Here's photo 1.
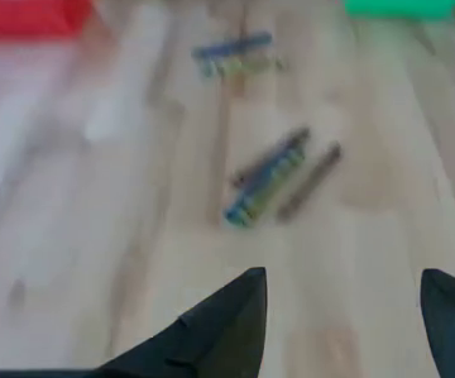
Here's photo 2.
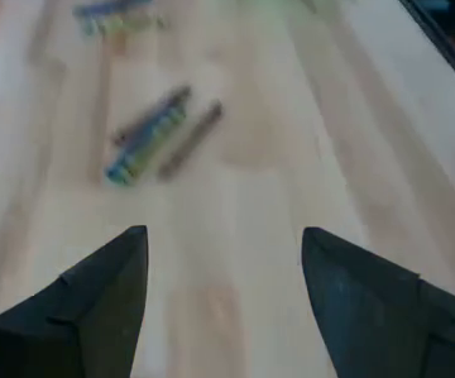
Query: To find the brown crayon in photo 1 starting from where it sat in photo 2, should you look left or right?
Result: right
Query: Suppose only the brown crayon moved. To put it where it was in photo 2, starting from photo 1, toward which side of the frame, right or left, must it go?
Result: left
